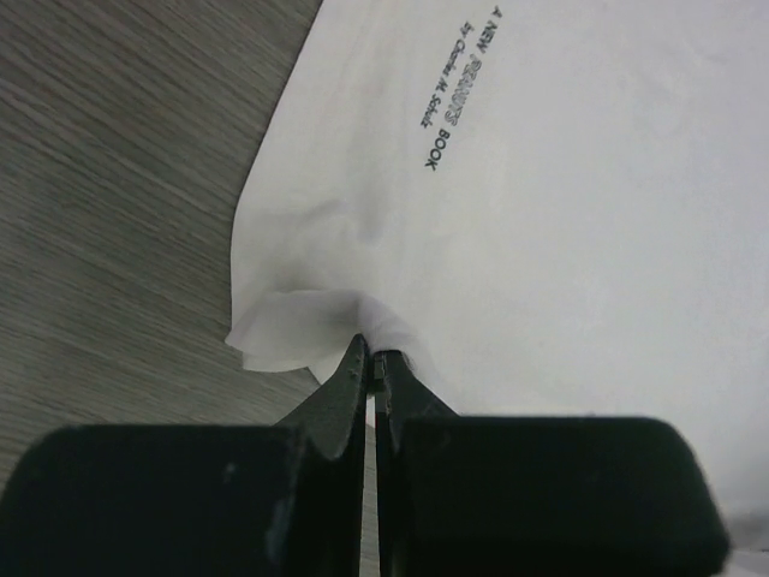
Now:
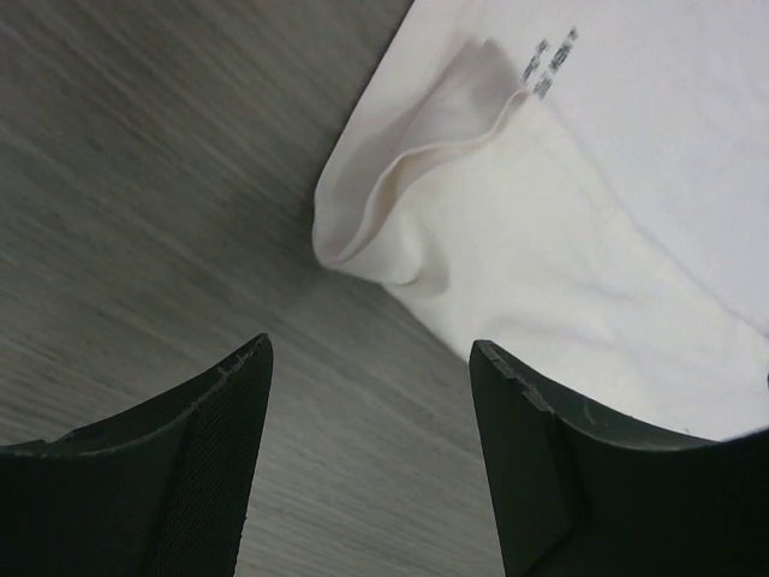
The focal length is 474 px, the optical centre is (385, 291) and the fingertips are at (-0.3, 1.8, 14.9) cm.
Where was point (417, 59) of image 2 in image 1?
[335, 55]
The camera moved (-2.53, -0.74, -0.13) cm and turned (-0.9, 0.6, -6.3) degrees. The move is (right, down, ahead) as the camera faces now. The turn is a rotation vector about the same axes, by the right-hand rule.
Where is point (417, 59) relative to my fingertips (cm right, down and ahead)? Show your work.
In image 1: (335, 55)
Lens distortion: small
Without the rotation = (335, 55) rotated by (0.9, -0.6, 6.3) degrees = (356, 41)
Disparity in x = 356 - 417 = -61 px
Pixels from centre = 356 - 385 = -29 px
Depth = (focal length * move right - pixels from centre * move ahead) / disparity = (474 * (-2.53) - (-29) * (-0.13)) / (-61) = (-1199.22 - 3.77) / (-61) = -1202.99 / (-61) = 19.7 cm
Right of the camera = (x - centre x) * depth / focal length = (417 - 385) * 19.7 / 474 = 1.3 cm
Down from the camera = (y - centre y) * depth / focal length = (59 - 291) * 19.7 / 474 = -9.6 cm
From the fingertips = (right, down, depth) - fingertips = (1.3, -9.6, 19.7) - (-0.3, 1.8, 14.9) = (1.6, -11.4, 4.8) cm
Would closing now pinch that exact spot? no
